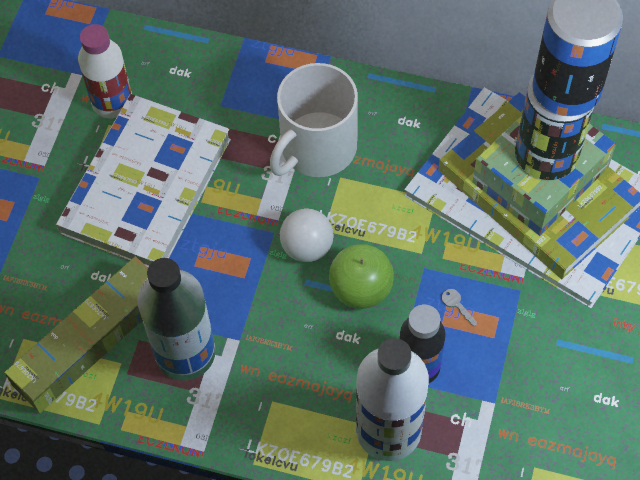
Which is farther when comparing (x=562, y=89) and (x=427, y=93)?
(x=427, y=93)

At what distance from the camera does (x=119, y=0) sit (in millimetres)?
2126

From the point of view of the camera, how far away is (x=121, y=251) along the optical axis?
4.870ft

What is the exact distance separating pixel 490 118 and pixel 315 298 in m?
0.277

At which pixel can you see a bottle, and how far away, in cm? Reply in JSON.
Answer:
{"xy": [391, 400], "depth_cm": 125.3}

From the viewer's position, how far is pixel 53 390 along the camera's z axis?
1.403 meters

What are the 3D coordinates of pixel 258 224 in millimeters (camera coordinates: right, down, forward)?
(-67, -17, 1509)

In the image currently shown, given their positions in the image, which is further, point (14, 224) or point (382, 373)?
point (14, 224)

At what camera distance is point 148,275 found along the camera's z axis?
4.172 ft

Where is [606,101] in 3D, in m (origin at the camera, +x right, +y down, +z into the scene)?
(0.416, -0.201, 2.018)

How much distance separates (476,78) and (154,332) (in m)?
0.887

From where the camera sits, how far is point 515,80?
2.032 m

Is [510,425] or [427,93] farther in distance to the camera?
[427,93]

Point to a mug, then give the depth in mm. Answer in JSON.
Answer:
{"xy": [317, 108], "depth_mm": 1561}

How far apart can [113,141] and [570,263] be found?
0.514m

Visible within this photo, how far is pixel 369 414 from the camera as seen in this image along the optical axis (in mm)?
1288

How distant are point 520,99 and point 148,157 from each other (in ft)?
1.357

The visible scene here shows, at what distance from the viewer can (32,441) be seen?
2261 mm

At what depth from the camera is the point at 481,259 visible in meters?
1.485
